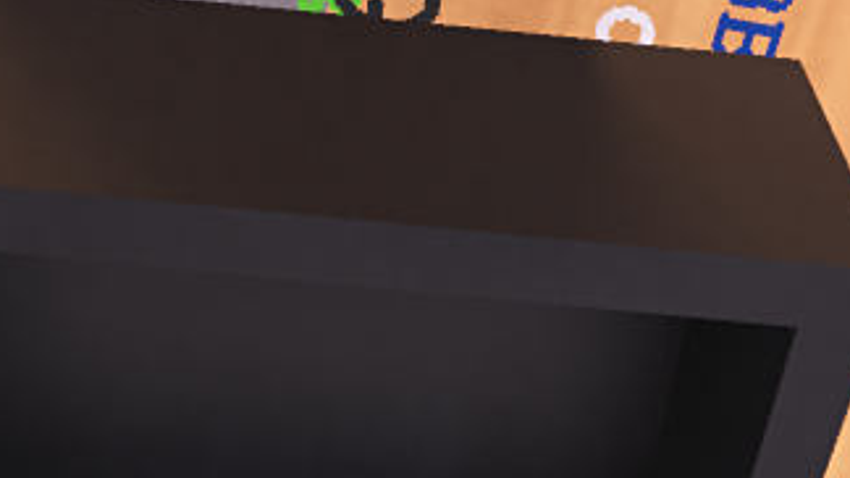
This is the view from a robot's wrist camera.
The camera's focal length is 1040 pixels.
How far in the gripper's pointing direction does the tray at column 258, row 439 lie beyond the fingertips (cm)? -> 4 cm
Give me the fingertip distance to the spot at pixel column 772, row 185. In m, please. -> 0.03 m
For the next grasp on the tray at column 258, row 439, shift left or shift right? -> left
